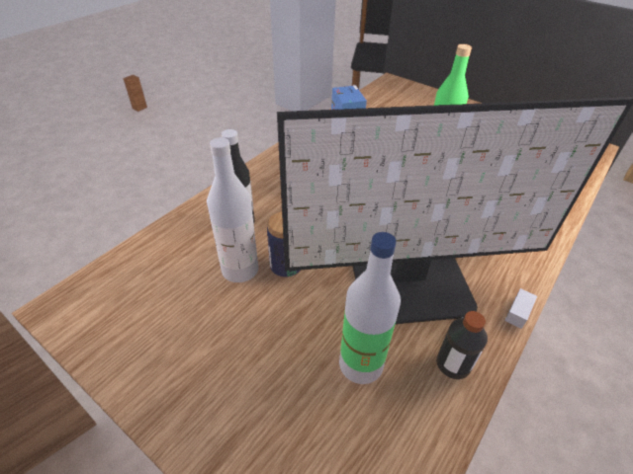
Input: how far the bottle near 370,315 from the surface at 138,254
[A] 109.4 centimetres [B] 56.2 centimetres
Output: B
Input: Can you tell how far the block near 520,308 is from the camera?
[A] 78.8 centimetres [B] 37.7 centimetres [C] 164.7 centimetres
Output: A
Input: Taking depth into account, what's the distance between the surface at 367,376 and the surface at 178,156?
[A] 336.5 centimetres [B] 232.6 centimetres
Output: B
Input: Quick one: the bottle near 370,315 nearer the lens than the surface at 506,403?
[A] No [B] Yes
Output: B
